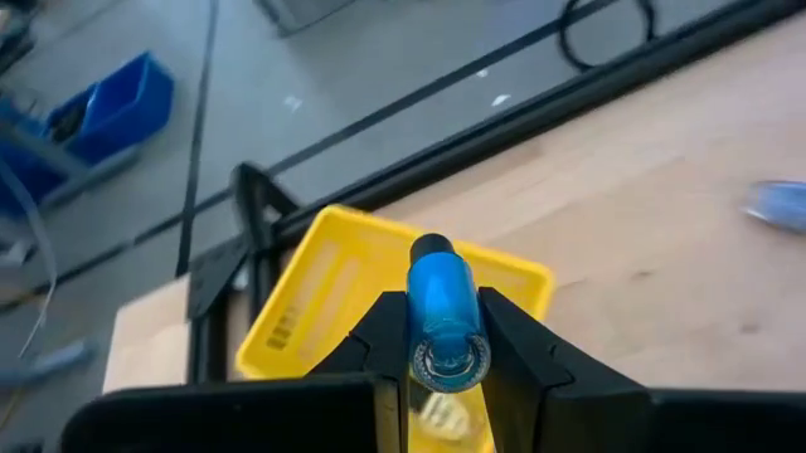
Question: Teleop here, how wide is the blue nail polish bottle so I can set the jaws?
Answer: ~1.5 centimeters

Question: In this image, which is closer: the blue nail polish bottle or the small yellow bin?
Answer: the blue nail polish bottle

